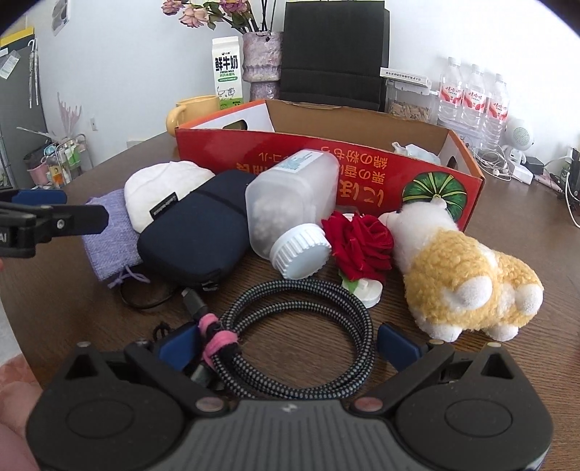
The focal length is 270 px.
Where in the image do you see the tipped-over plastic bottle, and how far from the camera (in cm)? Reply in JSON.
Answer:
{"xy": [290, 207], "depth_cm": 16.8}

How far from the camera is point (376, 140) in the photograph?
0.396m

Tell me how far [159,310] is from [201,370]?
7.6 cm

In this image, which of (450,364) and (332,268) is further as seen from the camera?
(332,268)

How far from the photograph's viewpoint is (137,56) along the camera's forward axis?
30.35 inches

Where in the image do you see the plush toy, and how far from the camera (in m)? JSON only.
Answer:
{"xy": [456, 279], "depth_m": 0.119}

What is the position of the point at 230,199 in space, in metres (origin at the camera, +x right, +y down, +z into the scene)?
(-0.048, -0.049, 0.207)

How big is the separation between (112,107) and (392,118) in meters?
1.408

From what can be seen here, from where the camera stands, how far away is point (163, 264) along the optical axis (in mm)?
157

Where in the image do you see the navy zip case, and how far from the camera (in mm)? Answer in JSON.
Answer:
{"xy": [192, 236], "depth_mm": 174}

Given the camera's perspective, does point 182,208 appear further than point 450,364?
Yes

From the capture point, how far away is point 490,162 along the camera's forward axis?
43.8cm

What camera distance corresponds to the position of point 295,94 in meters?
0.585

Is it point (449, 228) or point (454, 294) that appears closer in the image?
point (454, 294)

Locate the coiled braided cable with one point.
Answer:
[301, 326]

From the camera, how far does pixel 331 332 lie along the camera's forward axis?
0.159 m

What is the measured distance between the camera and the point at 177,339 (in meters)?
0.103

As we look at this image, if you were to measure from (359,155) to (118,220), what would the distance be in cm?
21.0

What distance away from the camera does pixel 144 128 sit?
1.022 m

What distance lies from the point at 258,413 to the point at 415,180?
0.706 ft

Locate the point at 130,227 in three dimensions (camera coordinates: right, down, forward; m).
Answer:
(-0.129, -0.027, 0.188)
